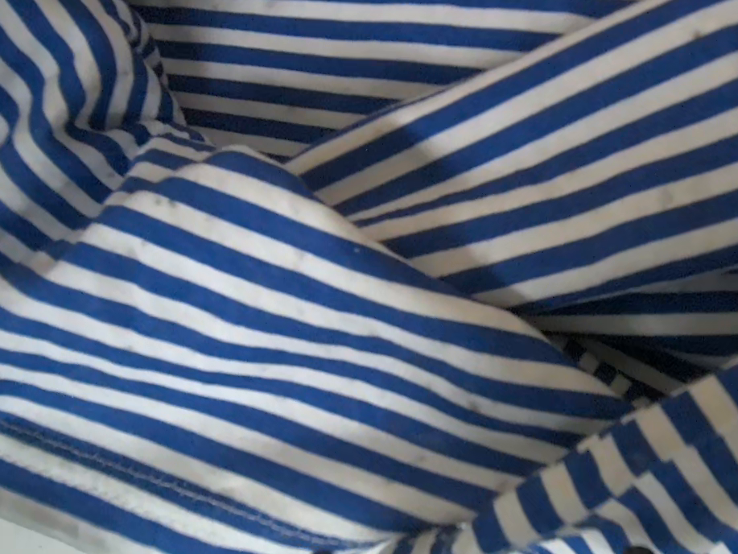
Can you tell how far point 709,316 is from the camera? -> 11.2 cm.
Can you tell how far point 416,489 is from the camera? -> 11.1 cm.
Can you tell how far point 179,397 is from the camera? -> 12.8 cm.
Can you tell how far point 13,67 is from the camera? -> 13.7 cm.
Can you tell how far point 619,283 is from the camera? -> 10.8 cm.
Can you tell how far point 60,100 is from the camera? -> 13.8 cm.
